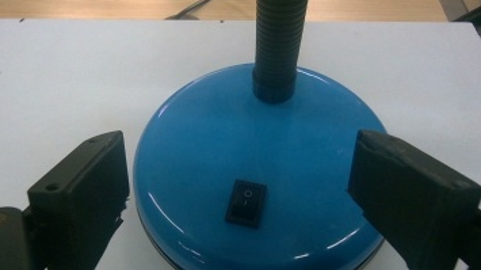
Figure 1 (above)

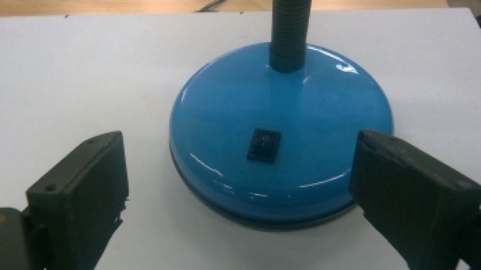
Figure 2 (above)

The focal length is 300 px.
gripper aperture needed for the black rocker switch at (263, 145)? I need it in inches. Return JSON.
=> {"estimate_in": 0.6}
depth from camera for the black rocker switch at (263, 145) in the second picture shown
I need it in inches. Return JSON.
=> {"estimate_in": 6.5}
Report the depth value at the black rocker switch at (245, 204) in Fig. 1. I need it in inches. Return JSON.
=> {"estimate_in": 5.3}
